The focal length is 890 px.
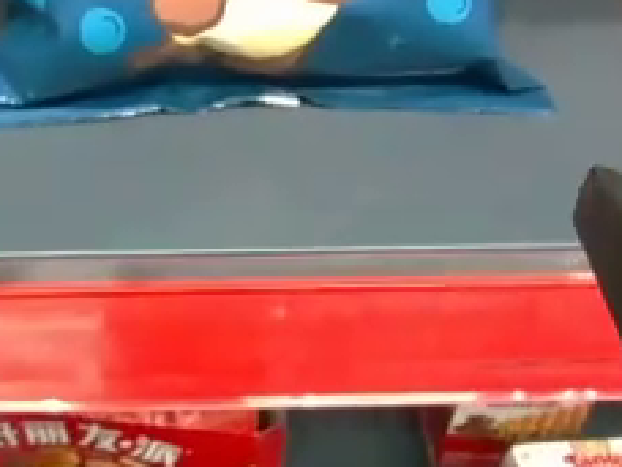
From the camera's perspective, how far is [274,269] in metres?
0.267

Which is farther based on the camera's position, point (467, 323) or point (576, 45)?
point (576, 45)

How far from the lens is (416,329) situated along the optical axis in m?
0.275

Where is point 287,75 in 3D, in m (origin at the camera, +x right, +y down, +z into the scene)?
(-0.008, -0.054, 0.308)

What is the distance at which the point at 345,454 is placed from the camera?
26.03 inches

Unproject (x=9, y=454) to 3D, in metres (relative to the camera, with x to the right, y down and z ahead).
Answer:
(-0.202, 0.149, 0.588)

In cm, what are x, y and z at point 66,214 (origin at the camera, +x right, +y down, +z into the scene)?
(-7.6, -0.6, 27.3)

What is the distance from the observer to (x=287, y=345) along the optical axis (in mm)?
271

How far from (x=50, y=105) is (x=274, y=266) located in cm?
10.2

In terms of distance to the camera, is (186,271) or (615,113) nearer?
(186,271)

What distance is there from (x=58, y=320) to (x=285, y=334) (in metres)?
0.067

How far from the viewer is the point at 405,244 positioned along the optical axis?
0.903ft

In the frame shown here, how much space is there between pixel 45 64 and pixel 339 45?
97 millimetres

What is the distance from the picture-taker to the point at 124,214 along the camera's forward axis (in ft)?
0.904

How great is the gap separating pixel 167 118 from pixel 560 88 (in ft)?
0.470

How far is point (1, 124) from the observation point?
30.0 centimetres

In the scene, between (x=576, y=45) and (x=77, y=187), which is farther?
(x=576, y=45)

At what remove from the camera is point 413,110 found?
0.326 m

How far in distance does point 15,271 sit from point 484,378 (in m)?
0.145

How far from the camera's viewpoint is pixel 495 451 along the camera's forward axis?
0.657 meters
